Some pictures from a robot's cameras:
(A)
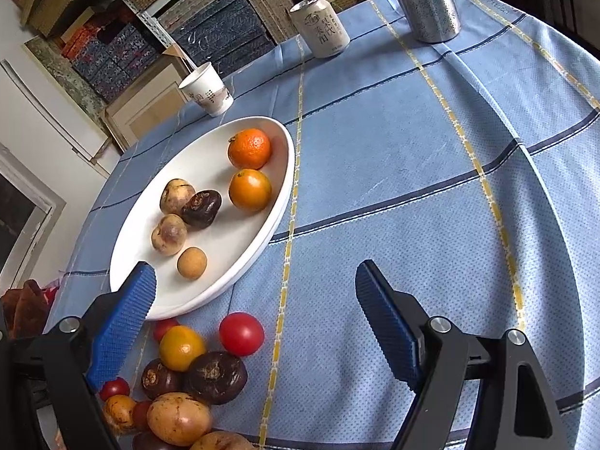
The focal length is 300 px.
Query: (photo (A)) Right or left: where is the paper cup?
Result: left
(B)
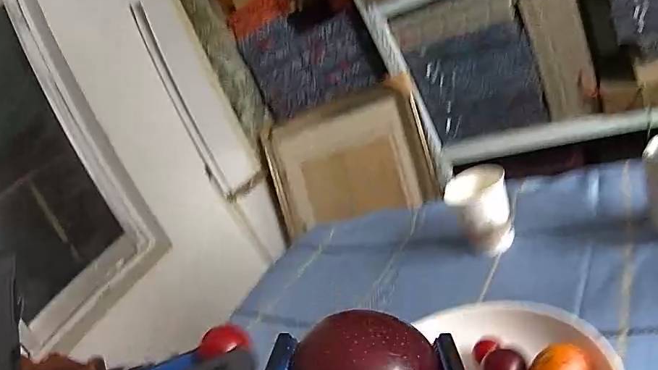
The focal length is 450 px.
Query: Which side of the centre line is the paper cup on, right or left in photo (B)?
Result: right
